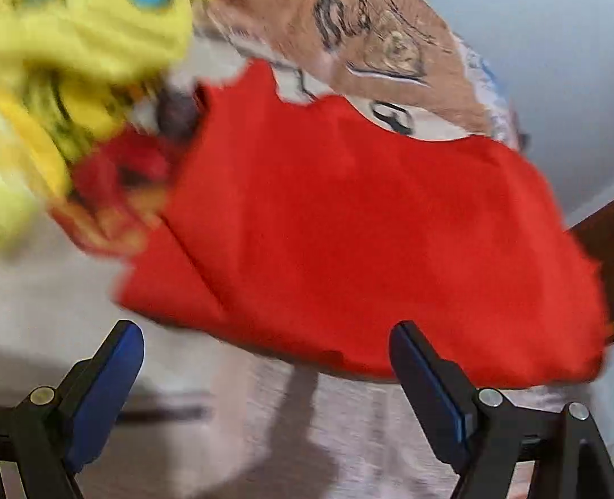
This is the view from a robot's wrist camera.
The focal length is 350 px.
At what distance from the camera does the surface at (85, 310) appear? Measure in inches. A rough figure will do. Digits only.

6

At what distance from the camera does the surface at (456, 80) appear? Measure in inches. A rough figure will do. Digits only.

19

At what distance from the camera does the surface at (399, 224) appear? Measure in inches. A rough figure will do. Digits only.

8

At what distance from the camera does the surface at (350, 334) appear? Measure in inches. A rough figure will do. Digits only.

6

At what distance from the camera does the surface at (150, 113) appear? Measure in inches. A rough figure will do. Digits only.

8

